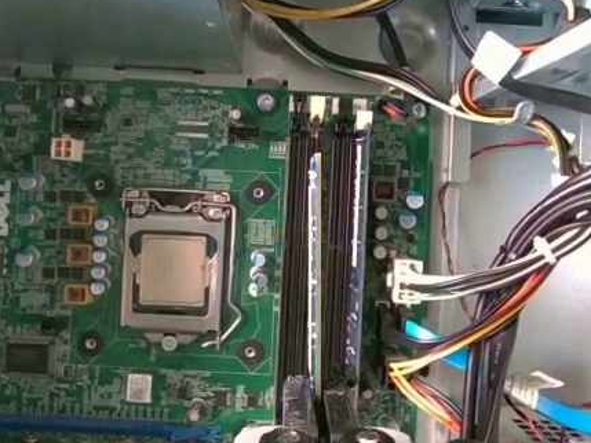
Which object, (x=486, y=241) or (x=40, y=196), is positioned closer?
(x=40, y=196)

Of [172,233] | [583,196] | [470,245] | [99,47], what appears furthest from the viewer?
[470,245]

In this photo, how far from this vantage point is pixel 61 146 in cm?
24.5

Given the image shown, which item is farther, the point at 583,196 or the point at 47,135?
the point at 47,135

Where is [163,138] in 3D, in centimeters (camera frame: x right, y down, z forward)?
(-6.3, -4.0, 25.6)

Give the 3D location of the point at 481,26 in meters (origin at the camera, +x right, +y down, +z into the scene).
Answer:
(0.092, -0.097, 0.266)

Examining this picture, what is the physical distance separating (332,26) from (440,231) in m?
0.115

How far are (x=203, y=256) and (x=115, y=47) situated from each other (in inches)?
3.94

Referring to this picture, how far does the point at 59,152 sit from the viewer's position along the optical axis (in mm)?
246

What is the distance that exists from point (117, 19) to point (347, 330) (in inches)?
6.28

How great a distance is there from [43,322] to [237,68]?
0.148 meters

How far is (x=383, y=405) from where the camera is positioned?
0.866ft

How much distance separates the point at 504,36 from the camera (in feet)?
0.873

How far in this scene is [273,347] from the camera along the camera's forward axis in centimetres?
26.2

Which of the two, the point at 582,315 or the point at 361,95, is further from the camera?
the point at 582,315

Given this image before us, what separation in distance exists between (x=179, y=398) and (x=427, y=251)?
0.138 meters

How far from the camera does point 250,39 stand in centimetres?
26.6

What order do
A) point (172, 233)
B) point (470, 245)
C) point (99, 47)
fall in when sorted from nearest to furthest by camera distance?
point (99, 47)
point (172, 233)
point (470, 245)

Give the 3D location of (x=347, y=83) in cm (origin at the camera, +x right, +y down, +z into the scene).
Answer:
(2.6, -6.8, 26.4)

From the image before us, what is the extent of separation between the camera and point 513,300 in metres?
0.211

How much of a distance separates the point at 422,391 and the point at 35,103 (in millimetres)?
217

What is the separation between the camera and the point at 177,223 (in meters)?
0.253

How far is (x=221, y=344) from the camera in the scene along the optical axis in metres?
0.260
